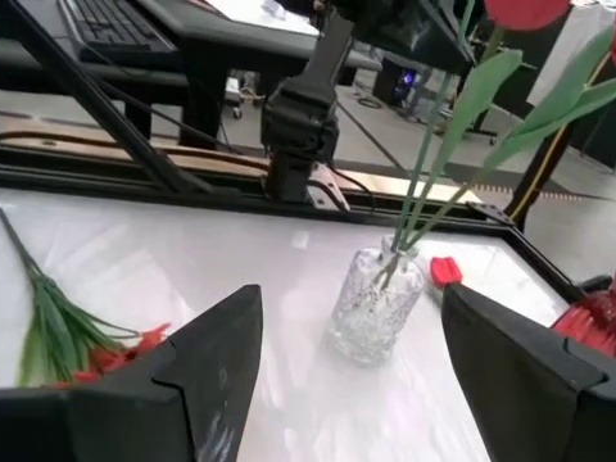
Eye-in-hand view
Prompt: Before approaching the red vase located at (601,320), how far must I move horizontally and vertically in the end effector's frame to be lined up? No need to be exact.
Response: It's 27 cm right and 17 cm down in the gripper's frame.

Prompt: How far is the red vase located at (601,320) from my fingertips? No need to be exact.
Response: Distance is 41 cm.

